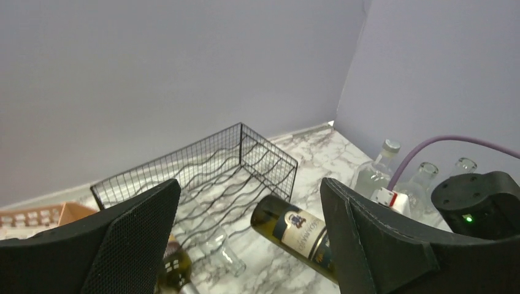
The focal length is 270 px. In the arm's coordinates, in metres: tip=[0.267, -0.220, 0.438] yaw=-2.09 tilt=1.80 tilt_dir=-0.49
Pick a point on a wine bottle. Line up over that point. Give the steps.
Wine bottle: at (174, 281)
Spot straight below the gripper: below the picture
Offset right in the picture ≈ -0.101 m
Offset up in the picture ≈ 0.122 m
Picture right, in the arm's axes = (cos(yaw), sin(yaw)) = (cos(-2.09), sin(-2.09)) = (-0.496, -0.868)
Picture up, in the arm's axes = (-sin(yaw), cos(yaw)) = (0.868, -0.496)
Move = offset right × picture right + offset up × picture up = -0.101 × (-0.496, -0.868) + 0.122 × (0.868, -0.496) = (0.156, 0.027) m
New position = tip + move = (0.267, -0.220) + (0.156, 0.027) = (0.423, -0.193) m
Distance to move = √(0.156² + 0.027²) = 0.158 m
Already lined up (within 0.02 m)? 0.158 ≥ 0.02, so no
